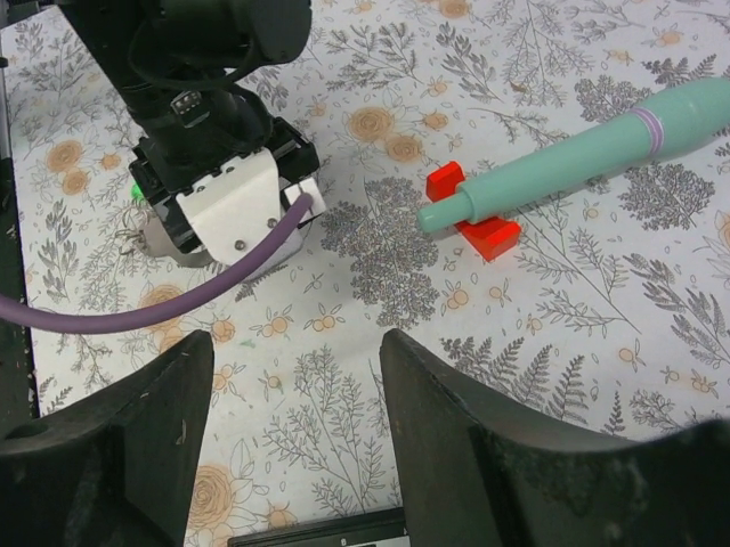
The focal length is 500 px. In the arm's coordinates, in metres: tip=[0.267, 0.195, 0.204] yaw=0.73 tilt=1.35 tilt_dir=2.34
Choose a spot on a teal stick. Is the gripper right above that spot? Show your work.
Teal stick: at (672, 124)
Spot straight below the gripper: (356, 442)
Offset right in the picture ≈ 0.233 m
Offset up in the picture ≈ 0.196 m
Picture right, in the arm's axes = (cos(yaw), sin(yaw)) = (cos(0.73), sin(0.73)) = (0.745, 0.667)
Picture up, in the arm's axes = (-sin(yaw), cos(yaw)) = (-0.667, 0.745)
Move = offset right × picture right + offset up × picture up = 0.233 × (0.745, 0.667) + 0.196 × (-0.667, 0.745) = (0.043, 0.301) m
New position = tip + move = (0.267, 0.195) + (0.043, 0.301) = (0.310, 0.496) m
Distance to move = √(0.043² + 0.301²) = 0.304 m
Lined up (within 0.02 m)? 0.304 ≥ 0.02, so no
